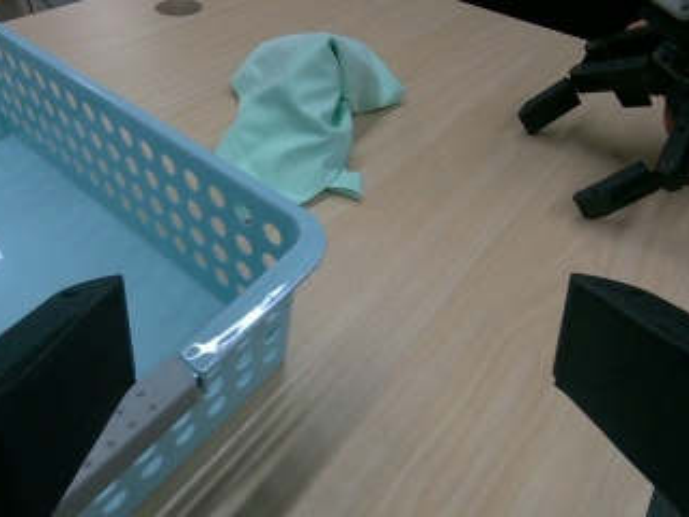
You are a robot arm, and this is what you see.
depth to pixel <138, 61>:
39 cm
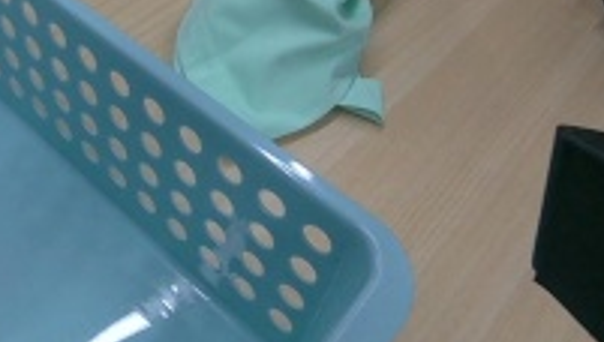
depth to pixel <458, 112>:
31 cm
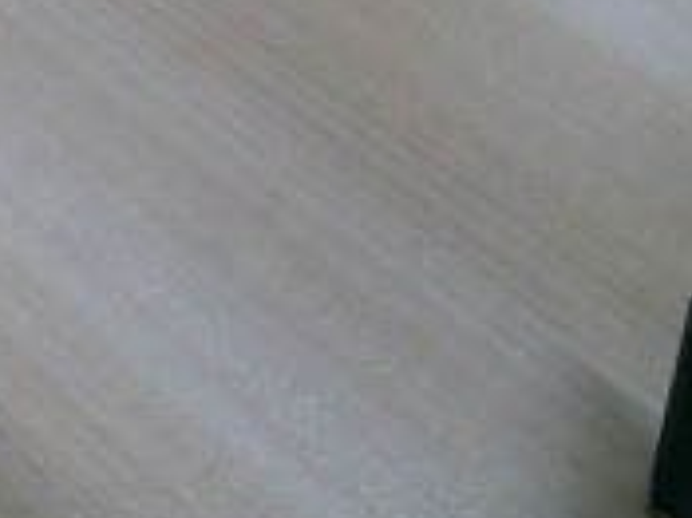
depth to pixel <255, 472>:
10 cm
